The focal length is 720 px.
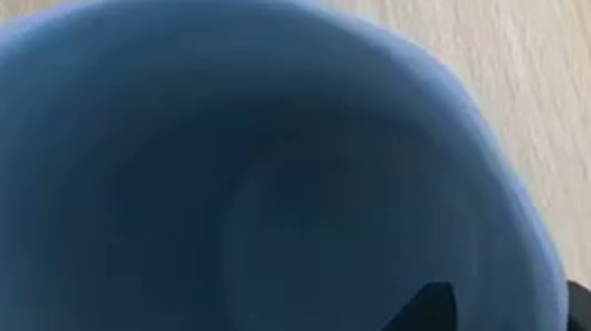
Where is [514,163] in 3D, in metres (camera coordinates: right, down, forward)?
(0.062, -0.001, 0.199)

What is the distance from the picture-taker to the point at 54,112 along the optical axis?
12.7 centimetres

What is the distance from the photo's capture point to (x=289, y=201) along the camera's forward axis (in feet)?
0.608

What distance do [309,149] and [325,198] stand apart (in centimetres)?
1.3

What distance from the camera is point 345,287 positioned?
0.600 ft

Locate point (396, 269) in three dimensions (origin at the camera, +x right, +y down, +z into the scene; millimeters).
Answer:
(25, 26, 176)

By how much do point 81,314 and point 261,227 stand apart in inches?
1.98

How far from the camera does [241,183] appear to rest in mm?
186

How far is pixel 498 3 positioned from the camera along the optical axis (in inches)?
7.94

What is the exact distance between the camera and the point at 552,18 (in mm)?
201

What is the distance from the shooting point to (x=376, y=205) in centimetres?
17.8

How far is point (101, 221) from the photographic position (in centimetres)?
15.6

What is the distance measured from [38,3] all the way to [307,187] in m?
0.085

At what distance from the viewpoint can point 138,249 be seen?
0.550 ft

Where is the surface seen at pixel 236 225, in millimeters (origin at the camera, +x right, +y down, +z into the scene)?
(-14, 15, 188)
